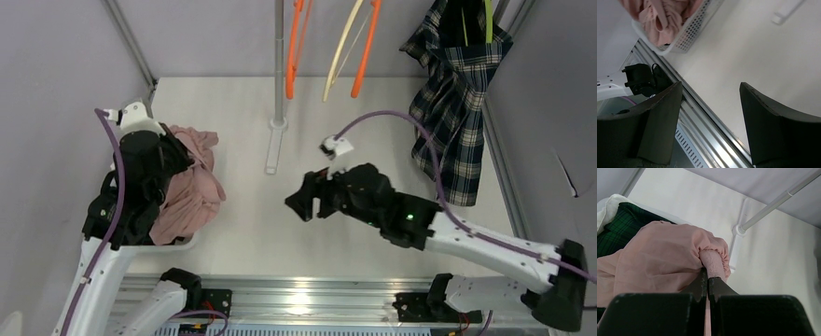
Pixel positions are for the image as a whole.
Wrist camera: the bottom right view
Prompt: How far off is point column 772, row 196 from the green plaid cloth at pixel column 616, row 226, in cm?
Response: 65.5

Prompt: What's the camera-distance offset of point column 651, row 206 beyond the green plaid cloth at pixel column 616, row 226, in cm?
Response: 16.4

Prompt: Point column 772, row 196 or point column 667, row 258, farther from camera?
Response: point column 772, row 196

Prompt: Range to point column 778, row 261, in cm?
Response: 59.2

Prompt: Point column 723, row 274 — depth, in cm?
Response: 12.2

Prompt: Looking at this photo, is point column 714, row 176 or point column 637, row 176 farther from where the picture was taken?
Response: point column 714, row 176

